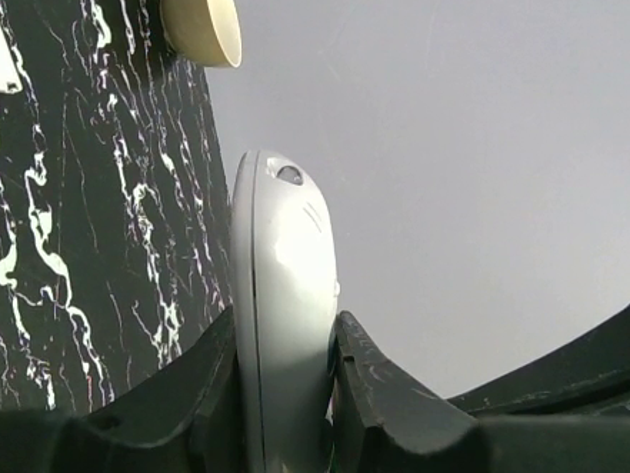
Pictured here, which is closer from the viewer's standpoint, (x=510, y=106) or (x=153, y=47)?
(x=153, y=47)

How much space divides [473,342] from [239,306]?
2.394 feet

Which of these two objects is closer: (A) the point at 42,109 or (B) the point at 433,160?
(A) the point at 42,109

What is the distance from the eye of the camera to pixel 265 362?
0.332 ft

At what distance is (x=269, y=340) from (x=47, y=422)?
68 millimetres

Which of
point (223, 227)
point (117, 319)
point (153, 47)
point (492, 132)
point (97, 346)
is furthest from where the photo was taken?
point (492, 132)

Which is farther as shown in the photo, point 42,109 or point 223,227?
point 223,227

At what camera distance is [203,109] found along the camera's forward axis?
2.222ft

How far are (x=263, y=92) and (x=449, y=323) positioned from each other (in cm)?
41.0

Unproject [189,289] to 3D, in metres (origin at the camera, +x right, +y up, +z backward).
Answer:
(-0.125, -0.053, -0.549)

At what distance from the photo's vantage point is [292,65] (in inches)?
29.82

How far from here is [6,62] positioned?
318 millimetres

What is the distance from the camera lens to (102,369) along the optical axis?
0.375m

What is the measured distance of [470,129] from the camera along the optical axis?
0.741 m

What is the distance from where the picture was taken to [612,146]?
0.720 metres

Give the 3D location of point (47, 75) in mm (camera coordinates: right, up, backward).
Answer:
(-179, 108, -366)

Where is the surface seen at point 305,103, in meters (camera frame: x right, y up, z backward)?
(-0.014, 0.180, -0.762)

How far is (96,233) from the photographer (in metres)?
0.394

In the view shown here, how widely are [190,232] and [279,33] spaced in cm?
33.2

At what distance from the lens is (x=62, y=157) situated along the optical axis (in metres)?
0.367

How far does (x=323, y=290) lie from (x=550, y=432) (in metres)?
0.071

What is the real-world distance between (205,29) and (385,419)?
0.553m

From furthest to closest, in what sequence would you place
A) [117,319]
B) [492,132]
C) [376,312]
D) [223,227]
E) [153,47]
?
[376,312]
[492,132]
[223,227]
[153,47]
[117,319]
